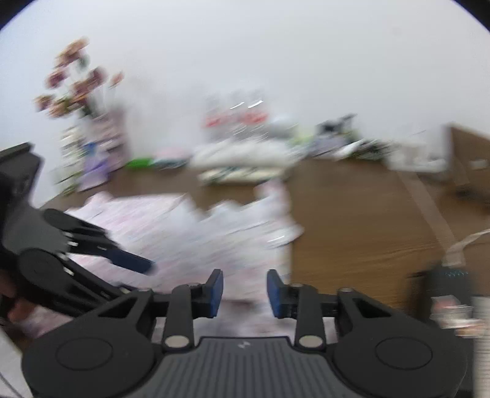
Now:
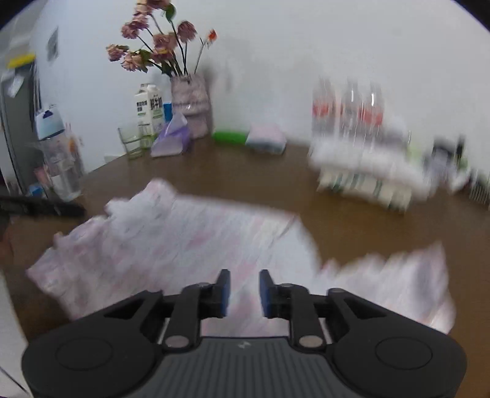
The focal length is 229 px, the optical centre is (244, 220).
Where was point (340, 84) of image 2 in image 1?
[227, 98]
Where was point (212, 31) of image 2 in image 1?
[119, 73]
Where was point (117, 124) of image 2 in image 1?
[47, 169]
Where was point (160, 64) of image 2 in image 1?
[81, 108]
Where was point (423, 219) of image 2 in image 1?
[300, 187]
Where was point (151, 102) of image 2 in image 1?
[76, 143]
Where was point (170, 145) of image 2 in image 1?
[94, 177]
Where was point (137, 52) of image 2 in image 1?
[59, 101]
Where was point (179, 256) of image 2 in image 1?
hidden
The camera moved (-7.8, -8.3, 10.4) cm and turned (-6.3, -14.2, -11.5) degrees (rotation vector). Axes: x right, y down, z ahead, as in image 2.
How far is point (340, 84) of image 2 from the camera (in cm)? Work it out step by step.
Same point in image 1: (227, 98)
Lens distortion: too large to triangulate
Depth by eye ≈ 53.5 cm
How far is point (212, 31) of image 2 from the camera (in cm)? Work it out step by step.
Same point in image 1: (119, 73)
Lens distortion: too large to triangulate
Depth by eye ≈ 49.1 cm
